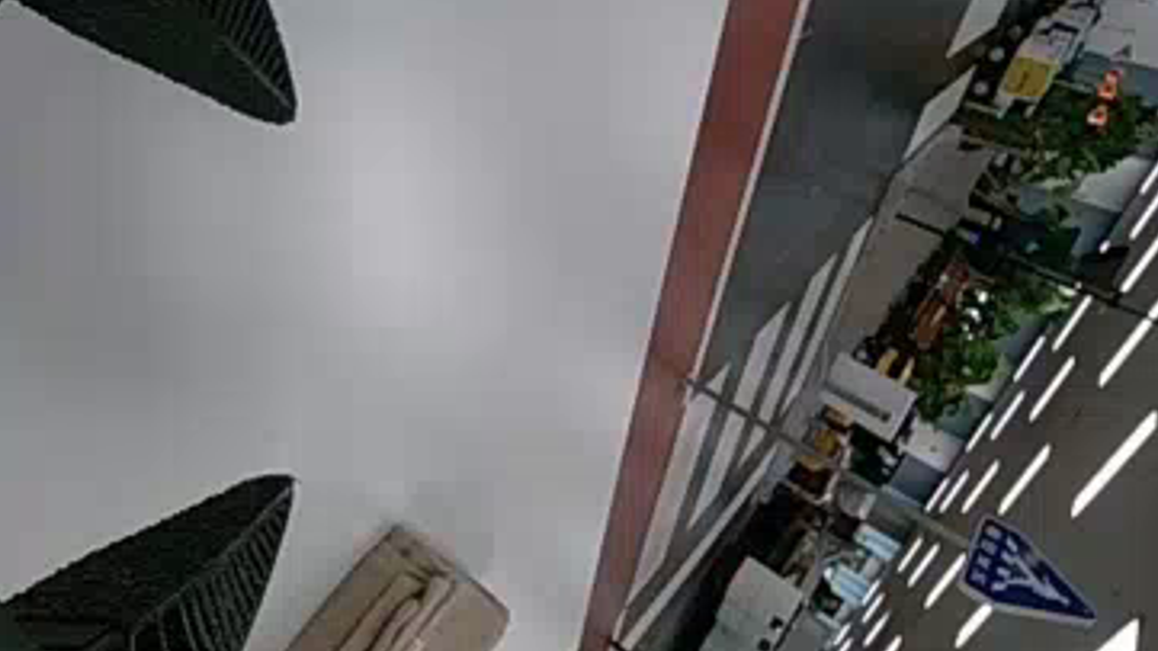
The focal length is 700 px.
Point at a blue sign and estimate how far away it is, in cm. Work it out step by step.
Pixel: (1012, 582)
Opposite edges: (971, 552), (1094, 613)
Span in the image = sqrt((1094 - 971)^2 + (613 - 552)^2) = 137 px
True span: about 54.7 cm
Distance from the camera = focal length * true span / span in the image = 700 * 54.7 / 137 = 279.5 cm
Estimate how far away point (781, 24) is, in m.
2.668
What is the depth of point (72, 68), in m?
0.190
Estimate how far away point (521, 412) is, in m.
0.516
